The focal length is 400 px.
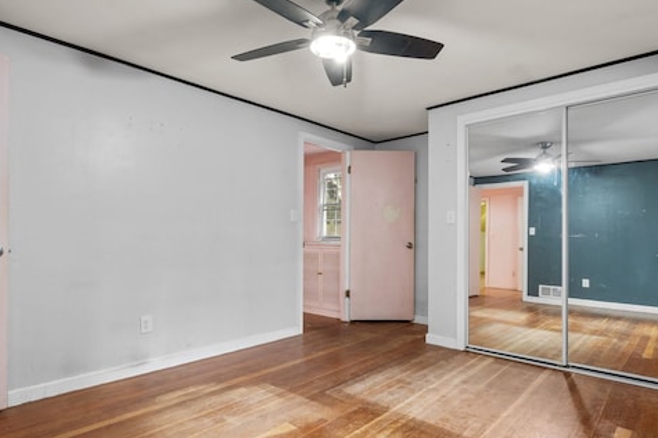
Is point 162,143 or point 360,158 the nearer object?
point 162,143

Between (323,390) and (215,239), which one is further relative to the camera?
(215,239)

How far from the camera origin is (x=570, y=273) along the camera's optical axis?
10.9 feet

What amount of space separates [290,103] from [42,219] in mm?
2329

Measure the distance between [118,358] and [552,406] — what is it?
297 cm

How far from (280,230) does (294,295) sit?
729 mm

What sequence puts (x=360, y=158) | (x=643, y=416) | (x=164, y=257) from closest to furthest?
(x=643, y=416) → (x=164, y=257) → (x=360, y=158)

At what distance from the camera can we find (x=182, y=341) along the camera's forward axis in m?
3.19

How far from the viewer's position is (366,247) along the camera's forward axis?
4957mm

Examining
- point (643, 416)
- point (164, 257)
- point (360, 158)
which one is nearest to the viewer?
point (643, 416)

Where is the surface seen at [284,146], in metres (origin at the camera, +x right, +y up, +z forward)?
(-0.48, 0.76, 4.20)

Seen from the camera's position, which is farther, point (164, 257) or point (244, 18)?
point (164, 257)

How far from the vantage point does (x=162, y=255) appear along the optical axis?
3123 mm

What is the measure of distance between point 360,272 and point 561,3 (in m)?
3.34

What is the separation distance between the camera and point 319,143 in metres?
4.68

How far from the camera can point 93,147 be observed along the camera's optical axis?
2771 mm

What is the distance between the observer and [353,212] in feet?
16.3

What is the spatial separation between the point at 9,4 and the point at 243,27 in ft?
4.27

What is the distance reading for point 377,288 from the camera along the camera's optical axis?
492 centimetres

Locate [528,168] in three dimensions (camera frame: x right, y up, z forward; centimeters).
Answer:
(185, 46, 380)

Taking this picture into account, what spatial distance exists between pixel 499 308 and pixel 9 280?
4261 mm

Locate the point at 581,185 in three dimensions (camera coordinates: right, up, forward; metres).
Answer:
(2.07, 0.27, 3.36)

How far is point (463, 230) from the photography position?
378cm
